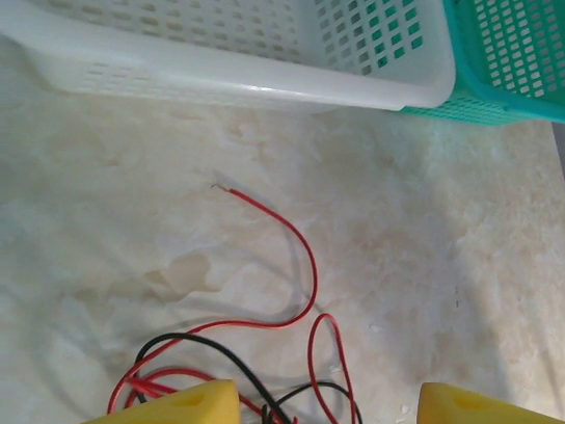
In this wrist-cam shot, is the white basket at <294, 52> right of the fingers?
Nope.
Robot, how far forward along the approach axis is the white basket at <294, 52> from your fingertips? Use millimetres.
288 millimetres.
